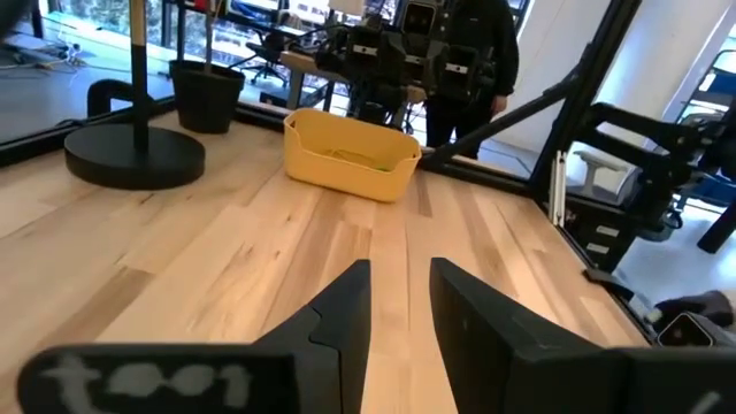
> Find out if point column 682, row 317 is farther than 800 mm from the camera
No
> Figure out whether point column 665, row 225 or point column 562, row 43 is nearer the camera.
Point column 665, row 225
> Estimate how far from the lens point column 190, row 104 is.
604 mm
> I'd like to know the distance between point column 682, row 317 and point column 353, row 277.
448 mm
> am i right that point column 353, row 277 is further from camera than point column 353, row 367
Yes
> What distance separates point column 48, row 64 from the camera?
3218 mm
